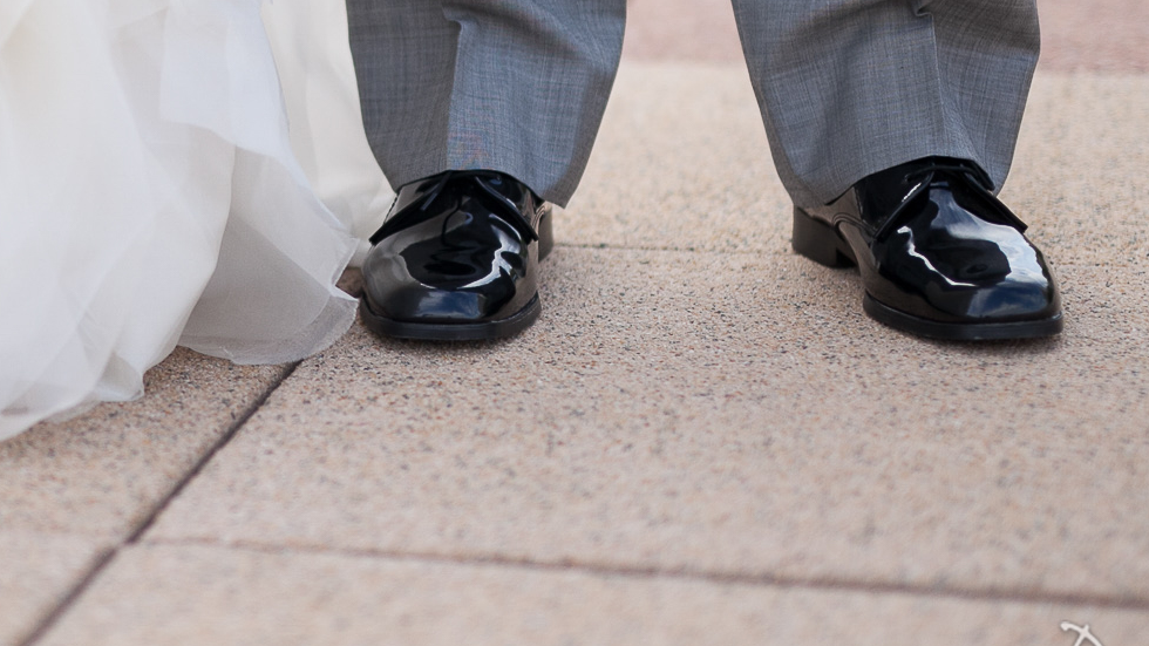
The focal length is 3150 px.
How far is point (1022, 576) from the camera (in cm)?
165.2
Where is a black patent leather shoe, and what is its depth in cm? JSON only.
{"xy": [935, 255], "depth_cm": 195.9}
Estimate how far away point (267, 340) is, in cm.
197.2
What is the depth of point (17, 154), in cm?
183.5
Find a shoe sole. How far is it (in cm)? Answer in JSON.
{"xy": [906, 321], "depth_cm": 196.5}
